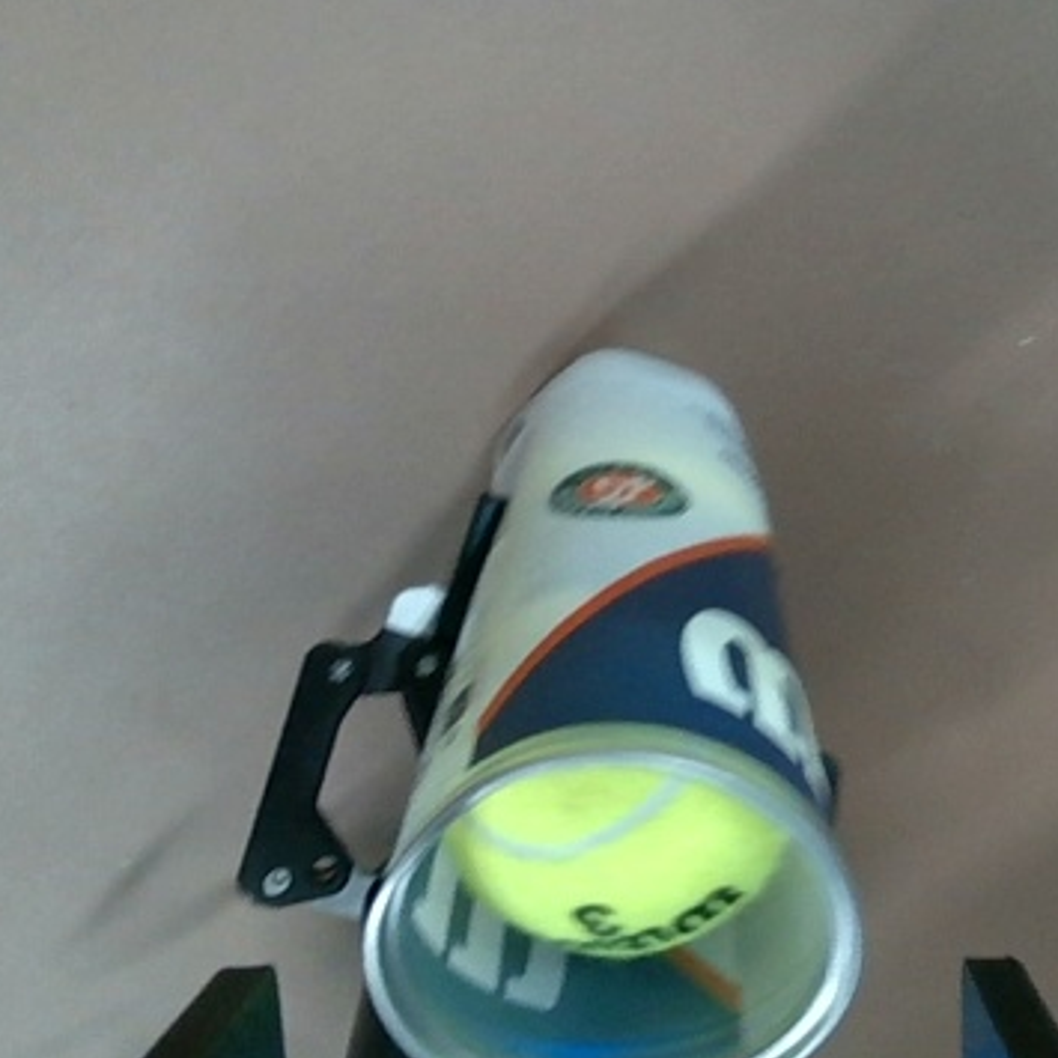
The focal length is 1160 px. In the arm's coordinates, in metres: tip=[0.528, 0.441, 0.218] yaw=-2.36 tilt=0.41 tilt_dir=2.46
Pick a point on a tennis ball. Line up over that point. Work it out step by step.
Tennis ball: pixel (618, 862)
Spot straight below the gripper: (624, 872)
Offset right in the image ~ -0.001 m
Offset up in the image ~ 0.002 m
Image right, in the arm's axes = (cos(yaw), sin(yaw)) = (cos(-2.36), sin(-2.36)) = (-0.710, -0.704)
Image up, in the arm's axes = (-sin(yaw), cos(yaw)) = (0.704, -0.710)
Move = offset right * image right + offset up * image up = -0.001 * (-0.710, -0.704) + 0.002 * (0.704, -0.710) = (0.002, -0.001) m
Target = tip + move = (0.528, 0.441) + (0.002, -0.001) = (0.530, 0.440) m
Distance to move = sqrt(0.002**2 + (-0.001)**2) = 0.002 m
Already lined up (within 0.02 m)? 0.002 < 0.02, so yes
